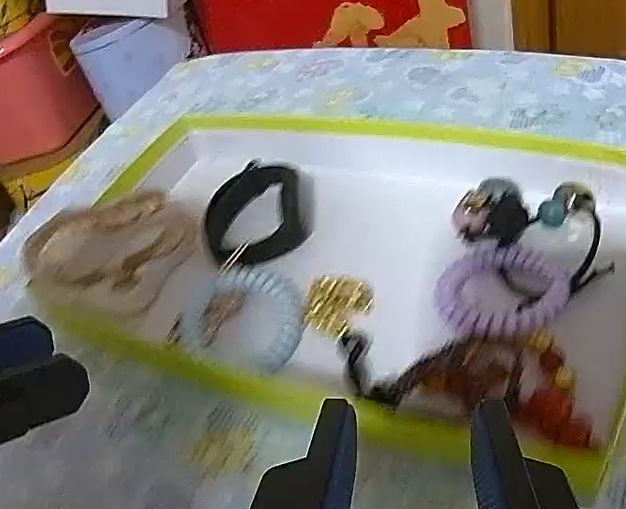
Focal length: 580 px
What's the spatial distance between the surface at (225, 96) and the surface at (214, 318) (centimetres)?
About 23.0 centimetres apart.

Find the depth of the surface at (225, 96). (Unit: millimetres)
It's roughly 435 millimetres from the lens.

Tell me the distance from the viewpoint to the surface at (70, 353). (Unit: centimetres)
The camera is 28.0 centimetres from the surface at (70, 353).

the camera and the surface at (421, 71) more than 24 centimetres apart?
yes

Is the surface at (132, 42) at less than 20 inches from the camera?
no

